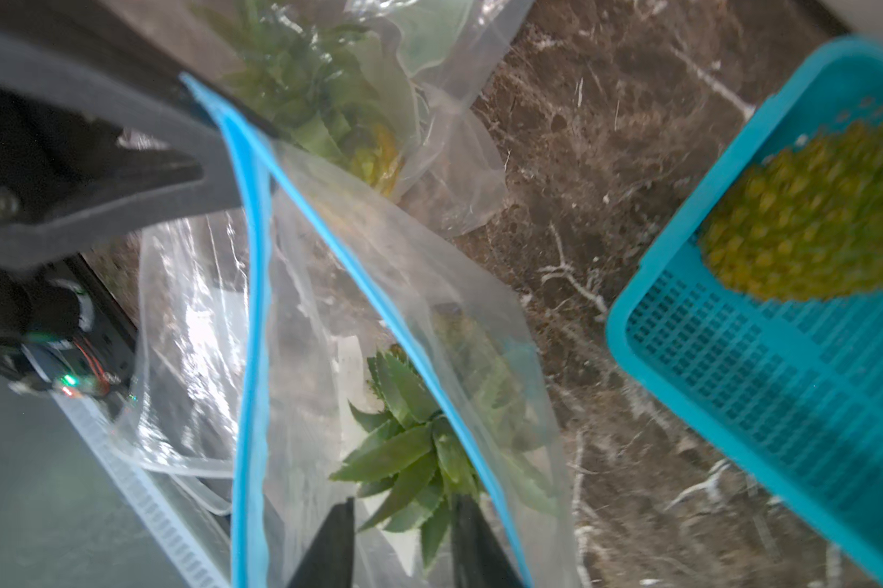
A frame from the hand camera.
What left-right shift would put the TCP in line with the teal basket located at (794, 380)? Use a full sentence.
In the left-right direction, the teal basket located at (794, 380) is displaced from the claw by 36.6 centimetres right.
Quick one: fingertip distance to the pineapple located at (812, 230)? Use a full sentence.
Measured at the fingertips, my distance to the pineapple located at (812, 230) is 32.5 centimetres.
How far should the end effector advance along its axis to be level with the teal basket located at (794, 380)? Use a full sentence.
The remaining forward travel before the fingers are even with the teal basket located at (794, 380) is 21.8 centimetres.
